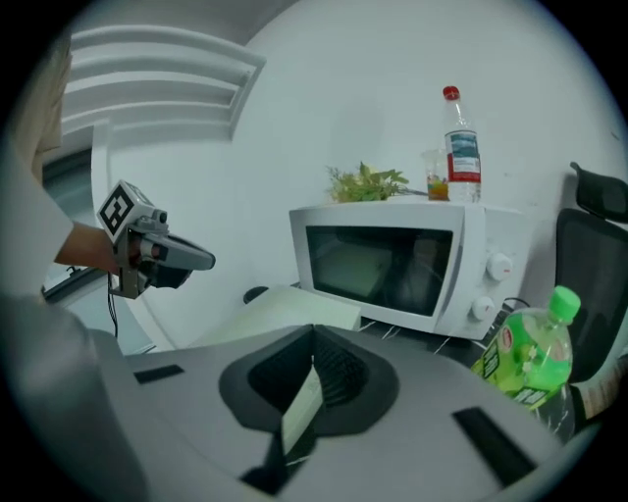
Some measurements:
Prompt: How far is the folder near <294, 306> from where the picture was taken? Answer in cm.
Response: 30.9 centimetres.

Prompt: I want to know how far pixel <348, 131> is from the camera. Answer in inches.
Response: 19.4 inches.

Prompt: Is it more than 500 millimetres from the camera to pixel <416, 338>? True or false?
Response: False.

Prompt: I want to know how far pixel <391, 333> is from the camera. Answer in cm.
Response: 26.3 centimetres.

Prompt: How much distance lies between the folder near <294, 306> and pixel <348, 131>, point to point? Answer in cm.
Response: 65.1 centimetres.

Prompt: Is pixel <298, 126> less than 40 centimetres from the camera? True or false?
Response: False.

